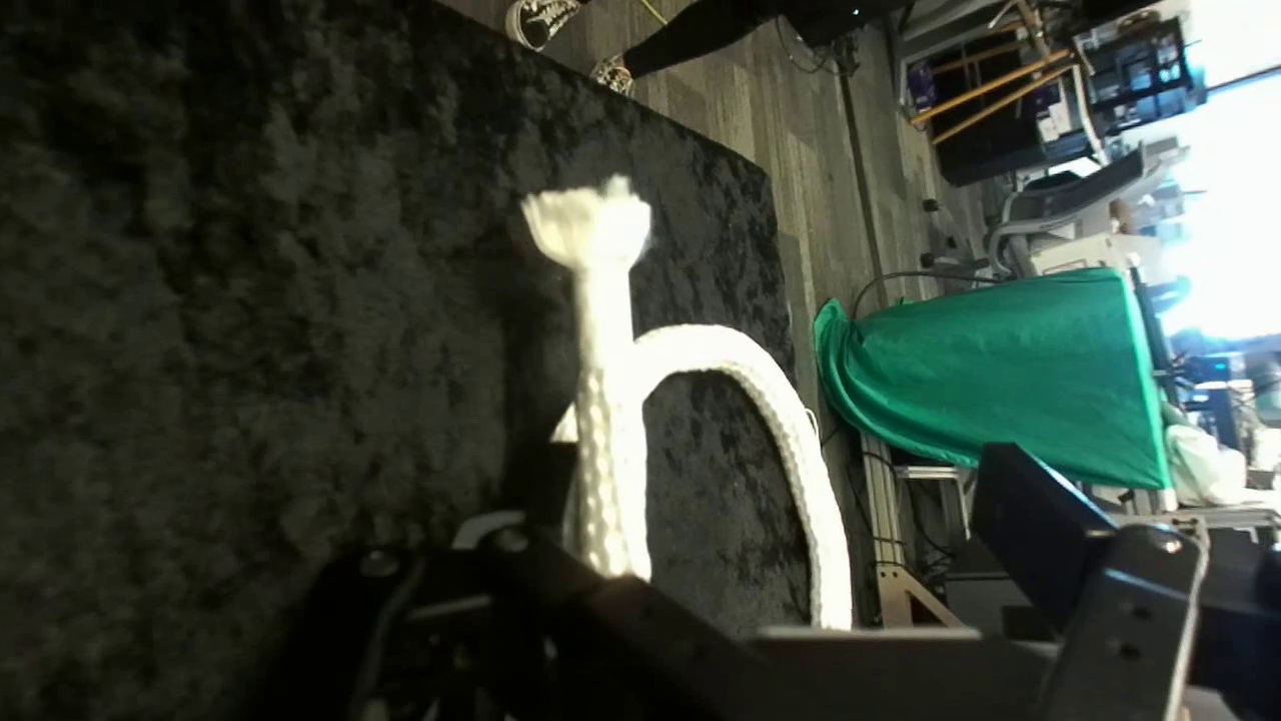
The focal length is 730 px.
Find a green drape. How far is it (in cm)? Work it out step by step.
Pixel: (1002, 371)
Opposite edges: (839, 414), (1152, 376)
Apparent span = sqrt((1152 - 839)^2 + (414 - 376)^2) = 315 px
Physical span ≈ 75.2 cm
Distance from the camera = focal length * physical span / apparent span = 730 * 75.2 / 315 = 174.3 cm
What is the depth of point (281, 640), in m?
0.117
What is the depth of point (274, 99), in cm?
13.0
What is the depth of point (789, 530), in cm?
25.3
